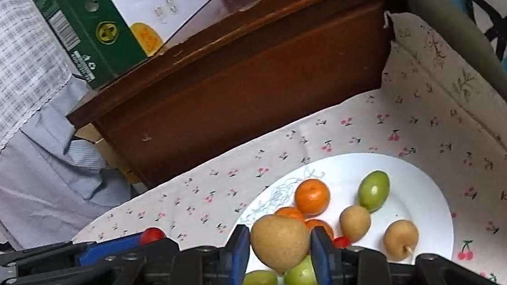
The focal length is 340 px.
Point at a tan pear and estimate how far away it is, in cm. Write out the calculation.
Position in the image: (279, 242)
Edges: (259, 219), (301, 261)
Apparent span = √((301 - 259)² + (261 - 219)²) = 59 px
Actual span ≈ 2.6 cm
Depth = focal length × actual span / apparent span = 340 × 2.6 / 59 = 15.0 cm
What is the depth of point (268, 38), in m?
0.381
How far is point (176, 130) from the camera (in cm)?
46.5
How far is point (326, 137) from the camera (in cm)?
39.4
